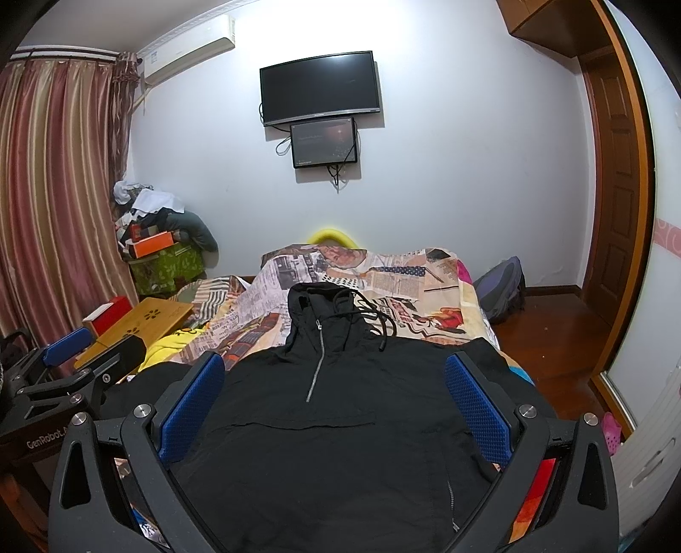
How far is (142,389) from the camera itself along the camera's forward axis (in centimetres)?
45.9

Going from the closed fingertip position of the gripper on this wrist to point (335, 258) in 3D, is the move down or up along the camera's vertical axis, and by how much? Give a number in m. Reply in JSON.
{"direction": "up", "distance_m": 0.125}

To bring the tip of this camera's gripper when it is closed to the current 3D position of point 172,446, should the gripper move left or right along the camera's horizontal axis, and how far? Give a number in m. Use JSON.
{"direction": "left", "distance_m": 0.052}

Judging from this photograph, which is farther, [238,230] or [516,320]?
[238,230]

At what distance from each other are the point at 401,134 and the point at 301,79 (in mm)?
701

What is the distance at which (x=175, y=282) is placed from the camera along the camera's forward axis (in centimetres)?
127.6

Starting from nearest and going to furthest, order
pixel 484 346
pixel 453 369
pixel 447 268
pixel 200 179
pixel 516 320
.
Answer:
pixel 453 369 → pixel 484 346 → pixel 447 268 → pixel 516 320 → pixel 200 179

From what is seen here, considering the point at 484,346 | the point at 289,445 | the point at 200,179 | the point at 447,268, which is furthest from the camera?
the point at 200,179

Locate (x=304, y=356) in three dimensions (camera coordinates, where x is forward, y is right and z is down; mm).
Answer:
(517, -57, 150)

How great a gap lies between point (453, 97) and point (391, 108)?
41.7 cm

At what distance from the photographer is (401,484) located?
21.2 centimetres

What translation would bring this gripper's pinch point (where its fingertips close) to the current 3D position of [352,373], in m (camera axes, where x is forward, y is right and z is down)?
(0.309, 0.034, 0.123)

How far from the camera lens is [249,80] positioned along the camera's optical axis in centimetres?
130.1

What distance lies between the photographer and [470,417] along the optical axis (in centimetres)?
8.1

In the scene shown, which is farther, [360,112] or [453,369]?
[360,112]

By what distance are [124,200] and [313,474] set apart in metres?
2.245

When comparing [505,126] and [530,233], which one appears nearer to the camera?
[505,126]

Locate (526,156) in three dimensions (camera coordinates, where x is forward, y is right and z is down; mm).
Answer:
(1246, 1298, -846)

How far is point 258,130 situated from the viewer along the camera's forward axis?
1.456 metres

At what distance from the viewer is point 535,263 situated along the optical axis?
5.030 feet

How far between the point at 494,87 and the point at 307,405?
1.963 m

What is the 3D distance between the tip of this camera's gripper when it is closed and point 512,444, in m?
0.093

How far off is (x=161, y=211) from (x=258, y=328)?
1275 millimetres

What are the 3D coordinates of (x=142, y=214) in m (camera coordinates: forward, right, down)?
(1.366, -1.264, -0.455)

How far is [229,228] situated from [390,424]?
1.776 meters

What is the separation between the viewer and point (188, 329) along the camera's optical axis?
66.4 cm

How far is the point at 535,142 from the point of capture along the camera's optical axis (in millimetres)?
1184
